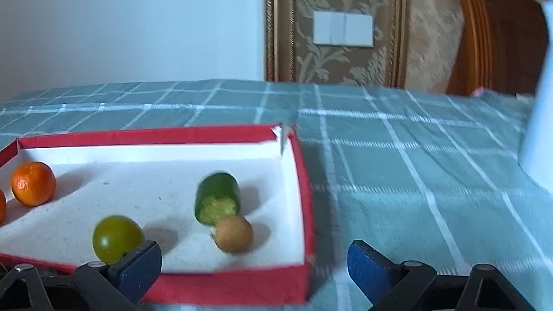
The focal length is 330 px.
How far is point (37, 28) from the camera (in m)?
0.770
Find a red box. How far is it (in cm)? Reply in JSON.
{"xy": [305, 208], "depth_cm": 21.1}
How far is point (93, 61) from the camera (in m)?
0.850
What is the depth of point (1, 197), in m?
0.229
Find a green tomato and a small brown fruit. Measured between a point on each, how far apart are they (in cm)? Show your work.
Green tomato: at (117, 238), depth ≈ 18.8 cm
Small brown fruit: at (233, 233), depth ≈ 20.5 cm
Difference across the image ≈ 7.0 cm
Depth difference = 20.5 - 18.8 = 1.7 cm
Total distance = √(difference across the image² + depth difference²) = √(7.0² + 1.7²) = 7.2 cm
